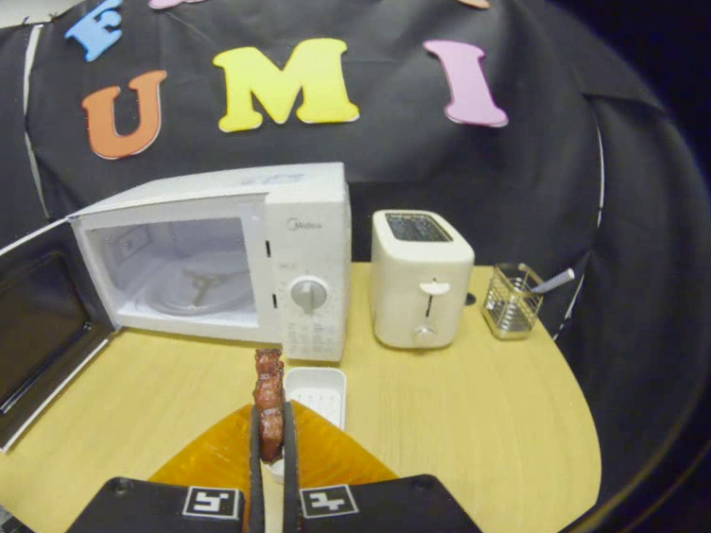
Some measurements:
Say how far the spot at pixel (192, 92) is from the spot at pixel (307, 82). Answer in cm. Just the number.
30.1
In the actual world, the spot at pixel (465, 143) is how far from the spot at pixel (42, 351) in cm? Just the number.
97.9
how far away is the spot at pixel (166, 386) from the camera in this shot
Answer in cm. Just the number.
32.7
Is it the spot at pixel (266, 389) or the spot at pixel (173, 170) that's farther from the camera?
spot at pixel (173, 170)
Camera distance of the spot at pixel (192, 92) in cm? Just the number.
58.7
